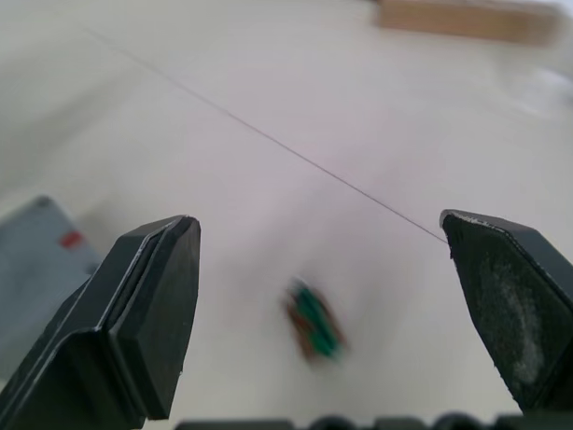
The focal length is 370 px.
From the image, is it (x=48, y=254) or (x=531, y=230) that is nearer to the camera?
(x=531, y=230)

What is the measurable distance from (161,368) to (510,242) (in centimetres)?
7.0

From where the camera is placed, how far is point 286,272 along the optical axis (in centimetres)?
24.7

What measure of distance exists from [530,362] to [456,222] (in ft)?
0.12

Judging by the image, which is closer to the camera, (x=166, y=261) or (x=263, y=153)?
(x=166, y=261)

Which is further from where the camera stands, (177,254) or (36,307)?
(36,307)

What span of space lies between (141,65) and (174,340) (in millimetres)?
422

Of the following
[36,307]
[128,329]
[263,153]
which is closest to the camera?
[128,329]

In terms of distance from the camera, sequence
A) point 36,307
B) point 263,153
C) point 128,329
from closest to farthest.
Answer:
point 128,329 → point 36,307 → point 263,153

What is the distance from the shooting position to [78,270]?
19.2 centimetres

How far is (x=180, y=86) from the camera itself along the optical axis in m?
0.39

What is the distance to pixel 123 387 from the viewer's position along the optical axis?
0.201 feet

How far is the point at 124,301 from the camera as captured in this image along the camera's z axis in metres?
0.06

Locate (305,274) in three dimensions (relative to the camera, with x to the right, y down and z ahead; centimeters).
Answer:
(1.3, 4.0, 24.6)

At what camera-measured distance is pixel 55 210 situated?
0.21m

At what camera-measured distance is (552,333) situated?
61mm

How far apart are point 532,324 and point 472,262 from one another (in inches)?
0.85

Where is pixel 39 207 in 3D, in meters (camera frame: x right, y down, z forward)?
(-0.142, -0.004, 0.207)

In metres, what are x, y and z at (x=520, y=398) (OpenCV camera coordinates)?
(0.044, 0.035, 0.069)

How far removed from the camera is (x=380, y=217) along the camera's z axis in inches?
10.87

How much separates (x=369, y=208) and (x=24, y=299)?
22.4cm

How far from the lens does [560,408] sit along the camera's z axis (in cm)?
6.1

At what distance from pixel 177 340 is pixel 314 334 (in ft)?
0.50
